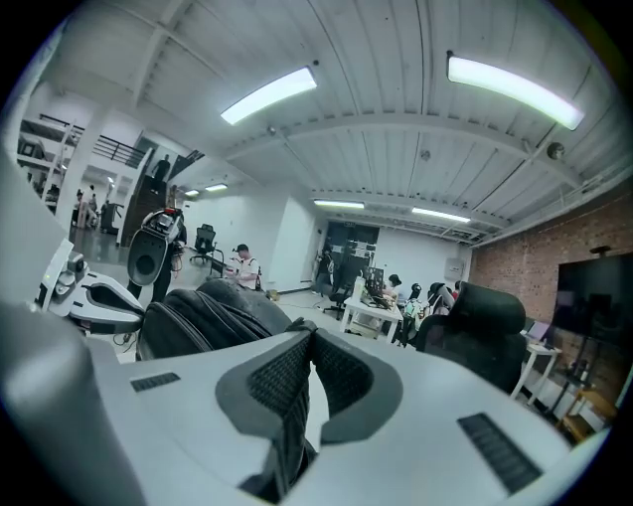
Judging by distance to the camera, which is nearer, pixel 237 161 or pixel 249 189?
pixel 237 161

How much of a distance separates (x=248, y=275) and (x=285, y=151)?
2.291 m

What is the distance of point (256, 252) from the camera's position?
3364 millimetres

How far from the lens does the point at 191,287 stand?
90.09 inches

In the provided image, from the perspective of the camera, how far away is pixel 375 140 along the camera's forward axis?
1.721 meters

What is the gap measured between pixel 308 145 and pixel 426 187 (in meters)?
2.234

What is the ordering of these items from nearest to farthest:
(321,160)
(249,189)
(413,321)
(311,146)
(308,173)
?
1. (413,321)
2. (311,146)
3. (321,160)
4. (308,173)
5. (249,189)

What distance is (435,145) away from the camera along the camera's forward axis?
1.396m

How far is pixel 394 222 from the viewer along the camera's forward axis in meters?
3.967

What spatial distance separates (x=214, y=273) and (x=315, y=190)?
318.5cm

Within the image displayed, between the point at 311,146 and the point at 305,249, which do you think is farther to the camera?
the point at 305,249

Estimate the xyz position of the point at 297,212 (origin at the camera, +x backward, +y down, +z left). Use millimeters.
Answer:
(-3635, -1010, 467)

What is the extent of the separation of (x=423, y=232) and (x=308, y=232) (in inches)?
126.45

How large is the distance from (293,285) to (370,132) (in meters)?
3.757

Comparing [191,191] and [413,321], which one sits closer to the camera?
[413,321]

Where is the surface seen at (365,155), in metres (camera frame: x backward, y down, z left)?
(-2.090, -1.545, -0.770)

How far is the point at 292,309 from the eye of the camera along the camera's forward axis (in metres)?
2.933

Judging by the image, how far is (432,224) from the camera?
10.439 ft

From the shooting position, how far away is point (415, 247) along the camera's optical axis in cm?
370.4

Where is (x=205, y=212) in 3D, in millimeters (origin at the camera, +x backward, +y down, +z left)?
(-4446, -1443, 3871)

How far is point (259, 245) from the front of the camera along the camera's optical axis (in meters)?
3.358

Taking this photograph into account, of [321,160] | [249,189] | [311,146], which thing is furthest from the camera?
[249,189]

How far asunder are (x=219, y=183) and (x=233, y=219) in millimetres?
1332
